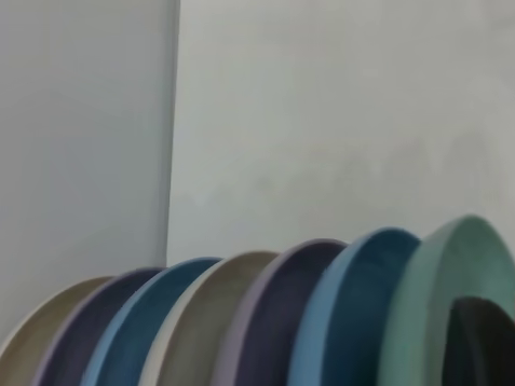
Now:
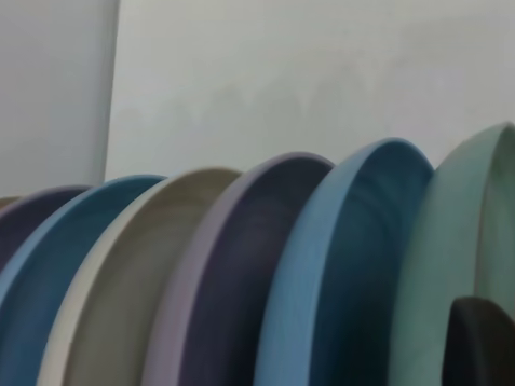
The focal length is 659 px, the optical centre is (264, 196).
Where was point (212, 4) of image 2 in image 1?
[248, 104]
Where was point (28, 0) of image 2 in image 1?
[98, 107]
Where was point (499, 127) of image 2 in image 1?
[456, 223]
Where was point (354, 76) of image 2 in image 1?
[368, 161]
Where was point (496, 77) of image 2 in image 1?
[485, 160]
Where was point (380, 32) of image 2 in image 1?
[388, 125]
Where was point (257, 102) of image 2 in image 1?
[289, 185]
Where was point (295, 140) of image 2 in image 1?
[321, 216]
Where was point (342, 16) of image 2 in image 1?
[356, 112]
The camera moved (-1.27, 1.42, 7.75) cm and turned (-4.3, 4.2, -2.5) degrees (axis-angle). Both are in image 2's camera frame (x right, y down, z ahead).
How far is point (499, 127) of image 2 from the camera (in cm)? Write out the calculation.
In image 1: (456, 223)
Lens distortion: small
Without the rotation = (456, 223) rotated by (4.3, -4.2, 2.5) degrees = (404, 181)
Disparity in x = 404 - 499 = -95 px
Pixels from centre = 404 - 264 = 140 px
Depth = (focal length × move right - pixels from centre × move ahead) / disparity = (659 × (-1.27) - 140 × 7.75) / (-95) = (-836.93 - 1085) / (-95) = -1921.93 / (-95) = 20.2 cm
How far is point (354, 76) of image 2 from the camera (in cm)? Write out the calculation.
In image 1: (368, 161)
Lens distortion: small
Without the rotation = (368, 161) rotated by (4.3, -4.2, 2.5) degrees = (322, 115)
Disparity in y = 115 - 76 = 39 px
Pixels from centre = 115 - 196 = -81 px
Depth = (focal length × move down - pixels from centre × move ahead) / disparity = (659 × 1.42 - (-81) × 7.75) / 39 = (935.78 - (-627.75)) / 39 = 1563.53 / 39 = 40.1 cm
